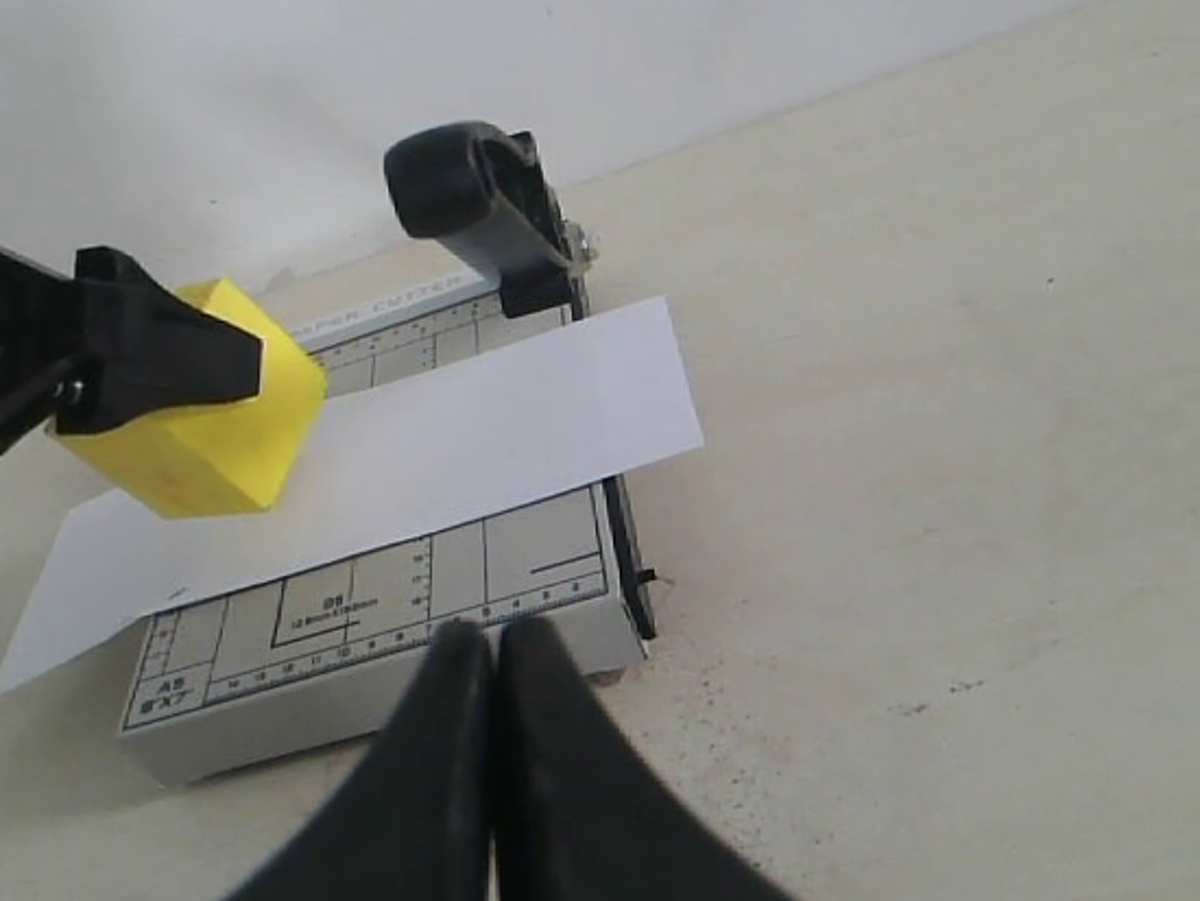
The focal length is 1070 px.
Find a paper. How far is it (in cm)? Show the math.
Pixel: (577, 404)
Endpoints: (30, 594), (681, 364)
Size in the image = √((681 − 30)² + (594 − 364)²) = 690 px
True size ≈ 28.1 cm
Distance = focal length × true size ÷ size in the image = 1070 × 28.1 ÷ 690 = 43.6 cm
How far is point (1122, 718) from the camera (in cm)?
28.4
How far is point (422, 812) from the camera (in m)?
0.078
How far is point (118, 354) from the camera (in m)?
0.293
